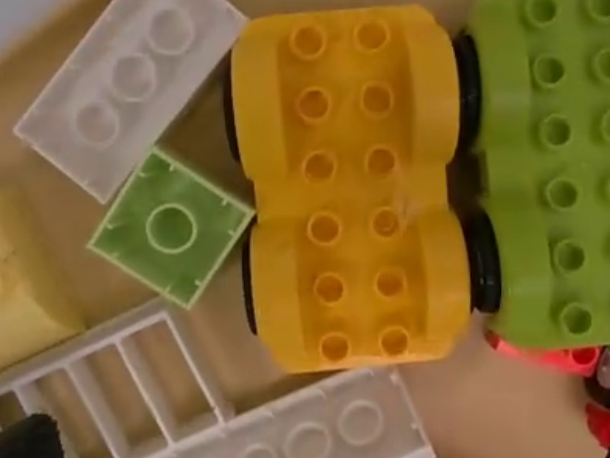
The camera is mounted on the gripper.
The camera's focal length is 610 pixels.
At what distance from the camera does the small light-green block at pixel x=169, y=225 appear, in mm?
166
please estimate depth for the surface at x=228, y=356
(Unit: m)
0.190
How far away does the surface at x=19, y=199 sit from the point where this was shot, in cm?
18.2
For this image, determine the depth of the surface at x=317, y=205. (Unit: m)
0.163
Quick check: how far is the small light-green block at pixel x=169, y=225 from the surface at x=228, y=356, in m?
0.049
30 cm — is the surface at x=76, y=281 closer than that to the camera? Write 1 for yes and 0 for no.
1
